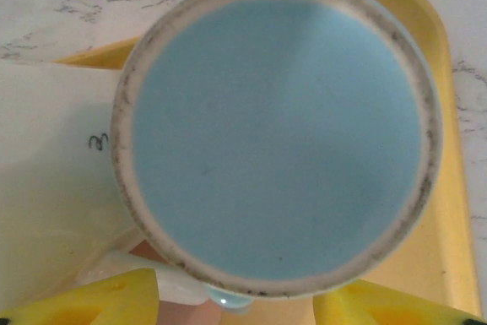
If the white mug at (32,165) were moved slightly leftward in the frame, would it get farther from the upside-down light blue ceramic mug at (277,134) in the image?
yes
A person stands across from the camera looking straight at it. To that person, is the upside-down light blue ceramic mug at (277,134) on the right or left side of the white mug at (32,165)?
left
